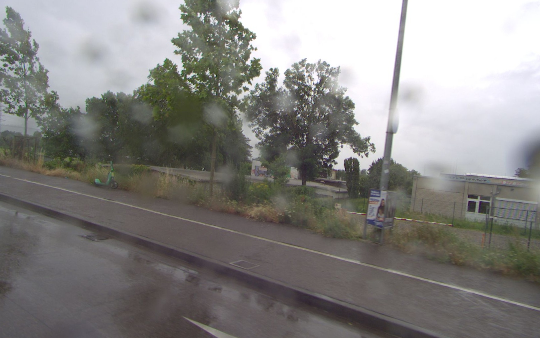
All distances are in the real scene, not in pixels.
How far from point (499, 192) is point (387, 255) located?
1285 inches

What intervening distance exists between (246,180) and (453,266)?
663cm

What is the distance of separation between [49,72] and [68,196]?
39.6ft

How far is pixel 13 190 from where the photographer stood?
31.5 ft

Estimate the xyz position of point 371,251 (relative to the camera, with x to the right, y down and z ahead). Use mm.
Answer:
(2211, 1724, 7122)

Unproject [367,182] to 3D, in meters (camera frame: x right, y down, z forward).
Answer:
(17.16, 2.26, 58.16)

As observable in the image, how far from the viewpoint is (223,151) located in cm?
6354

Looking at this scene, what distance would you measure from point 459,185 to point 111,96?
170 feet

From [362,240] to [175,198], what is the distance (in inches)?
250

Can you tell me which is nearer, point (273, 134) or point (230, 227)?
point (230, 227)

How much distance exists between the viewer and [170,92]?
10.6 m

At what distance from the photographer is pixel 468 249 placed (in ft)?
25.0

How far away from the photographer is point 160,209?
30.4 feet

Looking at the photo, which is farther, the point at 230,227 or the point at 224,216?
the point at 224,216

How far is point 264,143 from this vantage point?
37.0 meters

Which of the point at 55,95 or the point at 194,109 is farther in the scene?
the point at 55,95

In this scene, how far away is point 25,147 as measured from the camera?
58.4 feet

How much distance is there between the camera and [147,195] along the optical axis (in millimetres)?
11706

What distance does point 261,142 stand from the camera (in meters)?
37.2

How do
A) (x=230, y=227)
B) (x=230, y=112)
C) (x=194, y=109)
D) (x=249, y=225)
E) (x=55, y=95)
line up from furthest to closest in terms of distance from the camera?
(x=55, y=95), (x=230, y=112), (x=194, y=109), (x=249, y=225), (x=230, y=227)

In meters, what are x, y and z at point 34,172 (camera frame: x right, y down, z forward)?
(-11.02, 0.17, 15.08)

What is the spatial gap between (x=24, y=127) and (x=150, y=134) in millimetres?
29953

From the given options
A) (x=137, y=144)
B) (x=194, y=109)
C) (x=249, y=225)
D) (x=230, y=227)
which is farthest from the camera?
(x=137, y=144)
